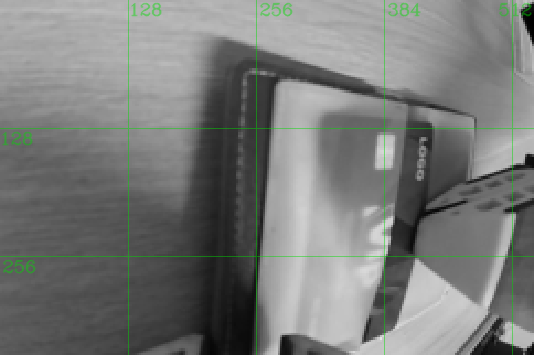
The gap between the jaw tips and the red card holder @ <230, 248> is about 0.03 m.
